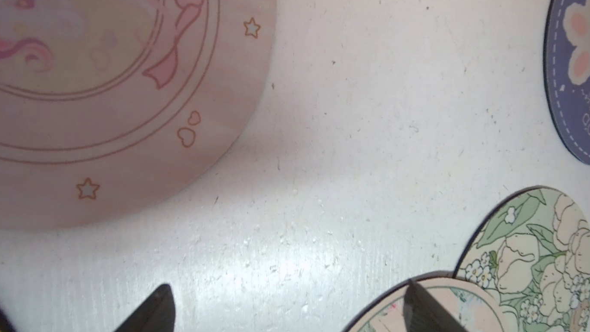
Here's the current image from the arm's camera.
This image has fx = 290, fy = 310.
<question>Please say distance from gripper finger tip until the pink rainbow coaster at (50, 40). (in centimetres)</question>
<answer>I estimate 12.5 cm.</answer>
